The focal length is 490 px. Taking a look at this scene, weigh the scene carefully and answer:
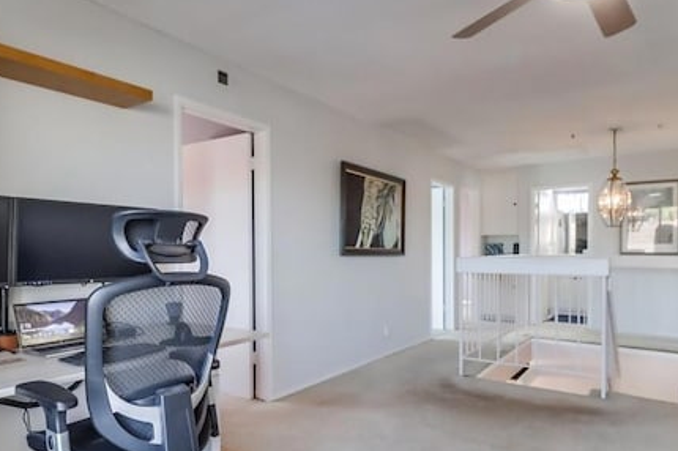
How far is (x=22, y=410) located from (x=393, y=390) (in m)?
2.70

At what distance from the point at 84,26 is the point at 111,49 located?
17 cm

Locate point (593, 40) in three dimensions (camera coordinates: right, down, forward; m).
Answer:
(1.61, -1.16, 3.23)

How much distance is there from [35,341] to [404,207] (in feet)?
13.7

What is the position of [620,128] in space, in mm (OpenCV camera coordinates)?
(3073, -1040, 5504)

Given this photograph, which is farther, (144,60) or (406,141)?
(406,141)

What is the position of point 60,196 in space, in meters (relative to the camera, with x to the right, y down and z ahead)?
(-1.40, -0.14, 2.45)

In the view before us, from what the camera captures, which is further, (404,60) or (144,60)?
(404,60)

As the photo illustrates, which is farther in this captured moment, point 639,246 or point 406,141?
point 639,246

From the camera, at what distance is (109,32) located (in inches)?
109

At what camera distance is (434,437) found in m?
3.00

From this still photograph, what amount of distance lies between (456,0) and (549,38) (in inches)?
33.2

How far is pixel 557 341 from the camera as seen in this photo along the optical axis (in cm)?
524

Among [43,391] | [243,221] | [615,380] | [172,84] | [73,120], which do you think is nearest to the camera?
[43,391]

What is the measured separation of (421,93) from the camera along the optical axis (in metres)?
4.25

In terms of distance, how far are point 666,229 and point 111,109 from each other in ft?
22.9

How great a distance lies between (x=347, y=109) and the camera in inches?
184

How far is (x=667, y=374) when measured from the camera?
16.5ft

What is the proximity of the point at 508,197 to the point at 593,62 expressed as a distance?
461 centimetres

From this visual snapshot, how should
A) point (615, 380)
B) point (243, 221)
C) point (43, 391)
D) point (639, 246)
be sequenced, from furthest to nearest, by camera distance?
point (639, 246) → point (615, 380) → point (243, 221) → point (43, 391)

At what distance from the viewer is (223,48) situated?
331 centimetres

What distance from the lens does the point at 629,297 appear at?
688 cm

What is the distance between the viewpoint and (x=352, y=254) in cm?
472
